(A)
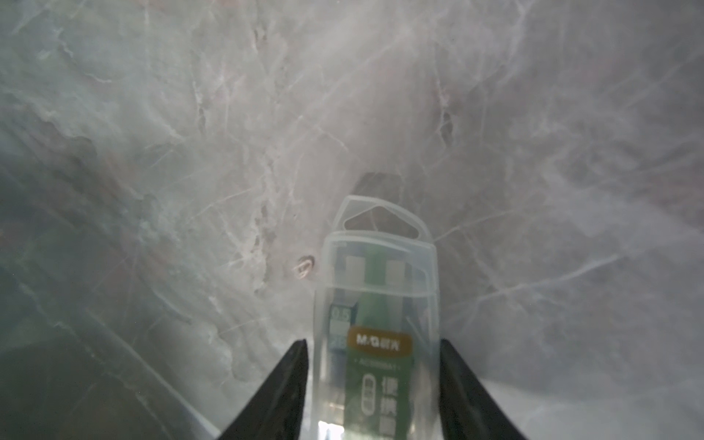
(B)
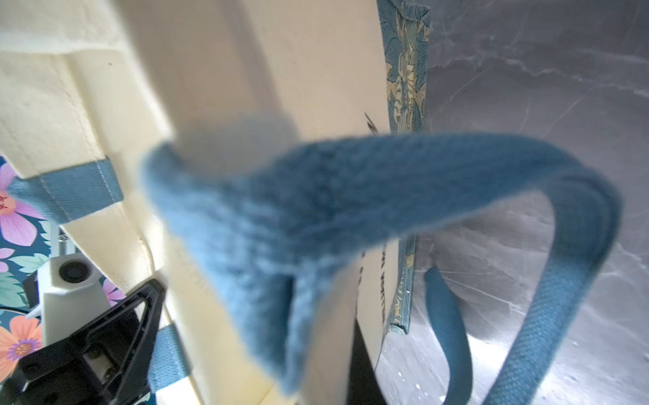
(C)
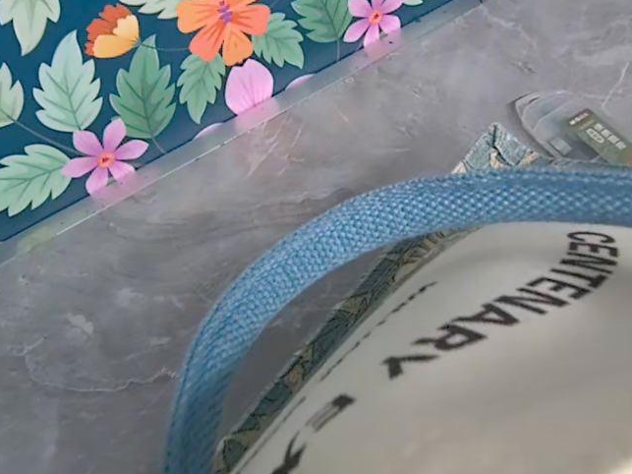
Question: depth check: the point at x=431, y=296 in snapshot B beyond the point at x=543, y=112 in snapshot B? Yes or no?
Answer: Yes

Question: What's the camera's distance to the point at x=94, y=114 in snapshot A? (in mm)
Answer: Depth: 118 mm.

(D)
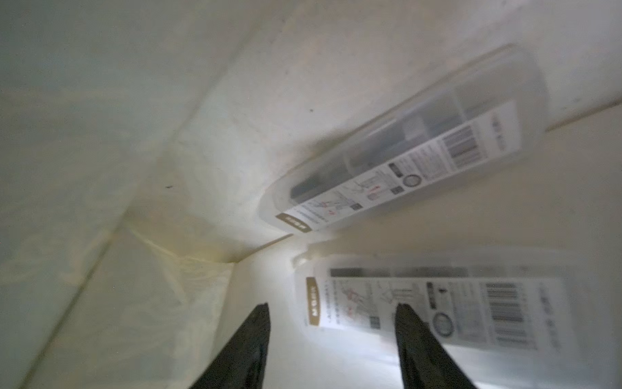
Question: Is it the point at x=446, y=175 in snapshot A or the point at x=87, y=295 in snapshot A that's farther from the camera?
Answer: The point at x=87, y=295 in snapshot A is further away.

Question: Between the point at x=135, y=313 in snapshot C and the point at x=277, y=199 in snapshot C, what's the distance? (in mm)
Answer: Approximately 120 mm.

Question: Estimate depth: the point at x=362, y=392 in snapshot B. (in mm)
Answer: 60 mm or so.

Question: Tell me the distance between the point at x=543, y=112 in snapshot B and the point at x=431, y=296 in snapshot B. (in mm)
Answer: Straight line: 203 mm.

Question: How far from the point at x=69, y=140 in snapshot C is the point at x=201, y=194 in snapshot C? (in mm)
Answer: roughly 99 mm

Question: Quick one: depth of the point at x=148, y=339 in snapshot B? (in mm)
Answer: The point at x=148, y=339 in snapshot B sits about 176 mm away.

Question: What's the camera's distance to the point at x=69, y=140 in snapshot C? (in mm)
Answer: Around 478 mm.

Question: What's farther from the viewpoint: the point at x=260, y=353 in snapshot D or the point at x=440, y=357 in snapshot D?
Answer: Looks like the point at x=260, y=353 in snapshot D.

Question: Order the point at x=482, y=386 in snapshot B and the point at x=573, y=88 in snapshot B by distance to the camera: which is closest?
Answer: Closer: the point at x=573, y=88 in snapshot B

